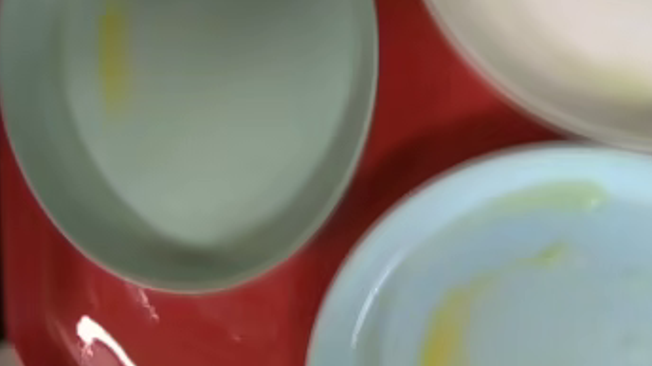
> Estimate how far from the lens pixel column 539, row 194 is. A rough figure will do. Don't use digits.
twenty-one centimetres
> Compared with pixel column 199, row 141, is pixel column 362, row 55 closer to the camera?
yes
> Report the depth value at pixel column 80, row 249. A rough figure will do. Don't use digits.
twenty-eight centimetres
